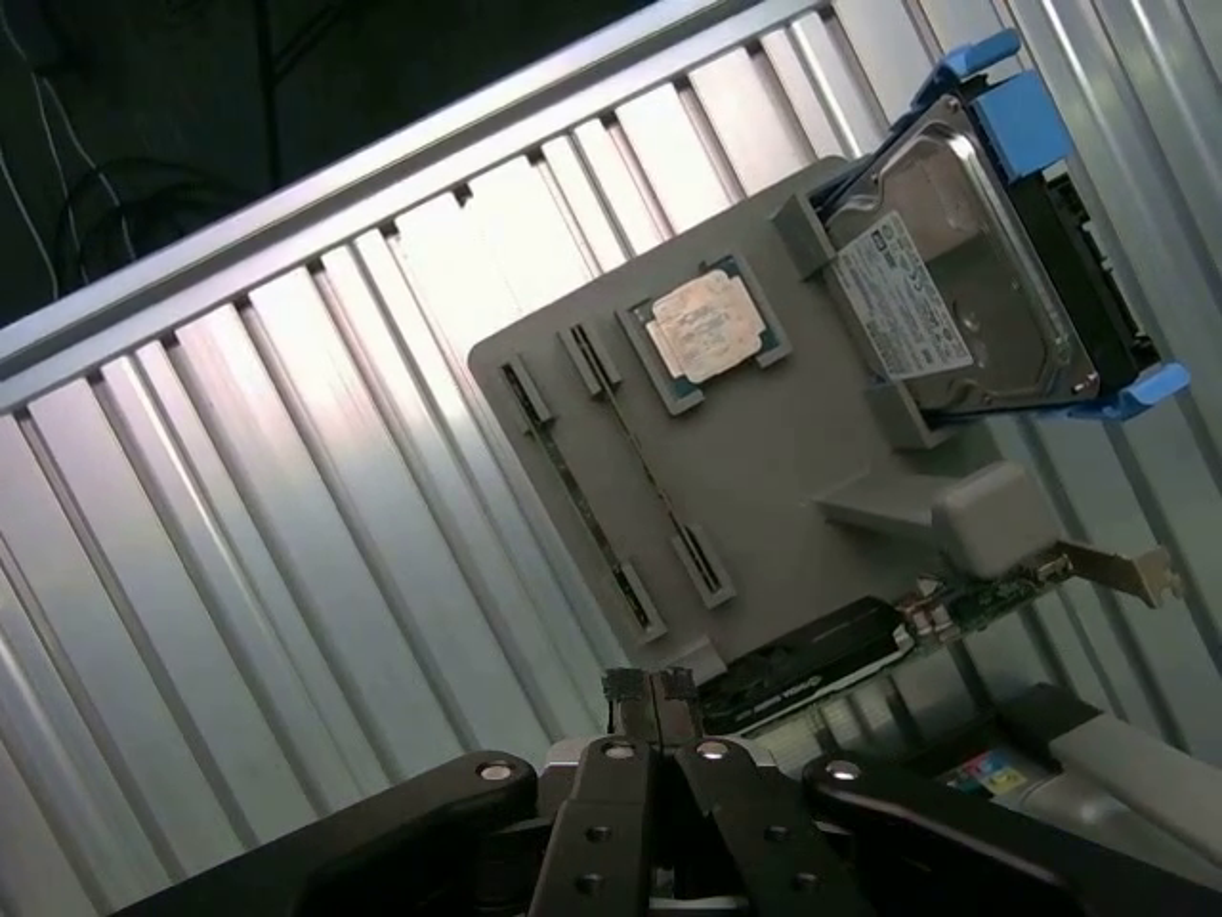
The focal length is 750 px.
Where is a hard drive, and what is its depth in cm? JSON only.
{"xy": [978, 295], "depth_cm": 24.4}
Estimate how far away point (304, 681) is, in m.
0.36
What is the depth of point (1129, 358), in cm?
21.7
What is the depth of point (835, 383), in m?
0.36
